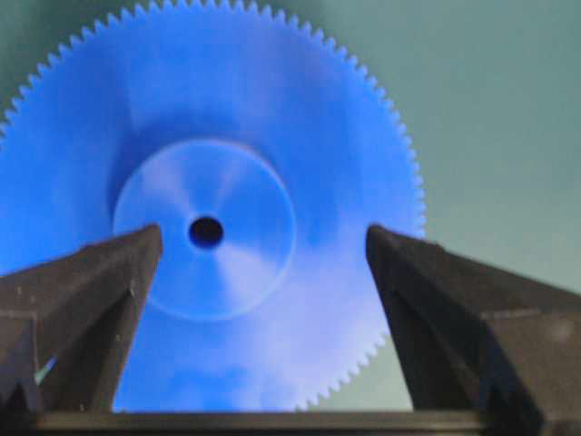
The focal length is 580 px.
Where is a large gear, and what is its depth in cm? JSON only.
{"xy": [273, 136], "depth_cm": 18.6}
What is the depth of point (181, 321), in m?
0.193
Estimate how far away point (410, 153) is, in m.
0.192
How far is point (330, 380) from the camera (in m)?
0.202
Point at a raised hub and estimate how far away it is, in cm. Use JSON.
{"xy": [204, 232], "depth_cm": 19.2}
